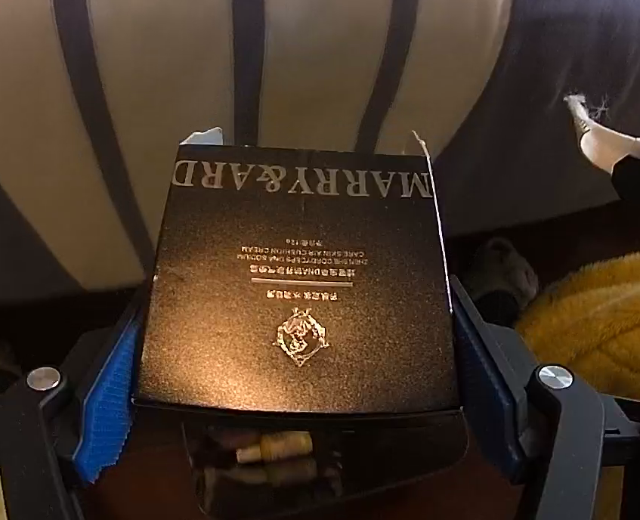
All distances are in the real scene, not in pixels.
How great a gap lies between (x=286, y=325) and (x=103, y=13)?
9.8cm

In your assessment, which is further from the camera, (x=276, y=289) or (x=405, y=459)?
(x=405, y=459)

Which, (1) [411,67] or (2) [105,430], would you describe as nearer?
(2) [105,430]

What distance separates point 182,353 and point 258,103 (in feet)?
0.31

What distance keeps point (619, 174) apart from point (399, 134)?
0.317ft

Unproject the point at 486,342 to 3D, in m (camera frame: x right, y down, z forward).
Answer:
(0.034, 0.018, 0.090)

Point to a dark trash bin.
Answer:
(292,466)

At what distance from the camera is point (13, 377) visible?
381 millimetres

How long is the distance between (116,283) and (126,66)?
0.546 ft

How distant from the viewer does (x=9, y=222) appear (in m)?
0.17

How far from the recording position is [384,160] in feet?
0.40

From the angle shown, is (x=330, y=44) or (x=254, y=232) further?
(x=330, y=44)

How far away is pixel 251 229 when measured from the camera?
0.353ft

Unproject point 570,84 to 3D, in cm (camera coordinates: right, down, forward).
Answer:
(12.2, -7.8, 18.9)

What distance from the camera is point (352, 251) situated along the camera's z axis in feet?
0.35

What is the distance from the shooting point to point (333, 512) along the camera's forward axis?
482mm

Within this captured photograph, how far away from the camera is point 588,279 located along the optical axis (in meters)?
0.43

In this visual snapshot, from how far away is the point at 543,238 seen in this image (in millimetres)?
635
